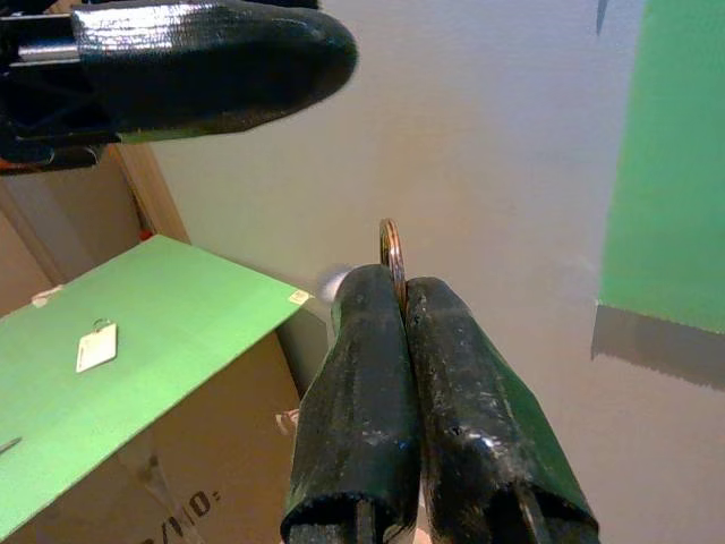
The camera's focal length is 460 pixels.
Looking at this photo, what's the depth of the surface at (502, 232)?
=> 40.9 centimeters.
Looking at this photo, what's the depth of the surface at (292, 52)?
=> 10.5 centimeters.
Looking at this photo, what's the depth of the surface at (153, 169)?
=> 80.6 centimeters.
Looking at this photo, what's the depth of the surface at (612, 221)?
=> 33.1 centimeters.
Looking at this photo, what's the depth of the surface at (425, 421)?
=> 6.2 centimeters.
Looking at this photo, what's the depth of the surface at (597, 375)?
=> 42.6 centimeters.
